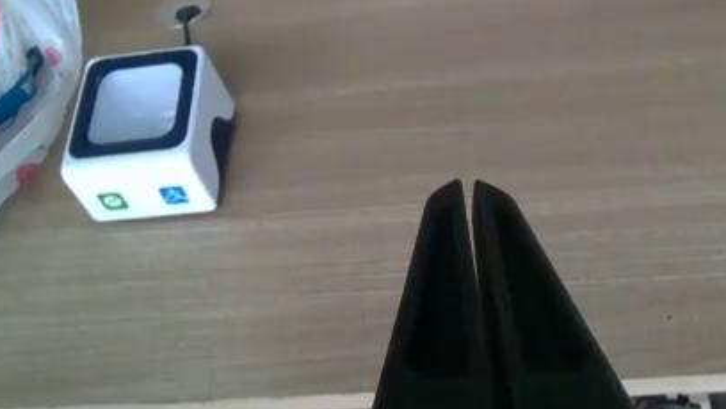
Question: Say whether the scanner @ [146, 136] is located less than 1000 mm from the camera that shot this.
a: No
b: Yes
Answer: b

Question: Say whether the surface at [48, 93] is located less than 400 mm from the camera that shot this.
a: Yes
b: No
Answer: b

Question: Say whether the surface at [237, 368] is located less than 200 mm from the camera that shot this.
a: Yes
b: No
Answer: b

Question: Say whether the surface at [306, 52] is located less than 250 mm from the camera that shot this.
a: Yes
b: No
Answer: b

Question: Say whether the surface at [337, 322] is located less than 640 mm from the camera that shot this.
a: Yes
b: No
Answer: a

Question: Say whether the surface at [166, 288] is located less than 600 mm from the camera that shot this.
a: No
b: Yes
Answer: b

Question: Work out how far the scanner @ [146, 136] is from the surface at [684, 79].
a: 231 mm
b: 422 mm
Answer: b

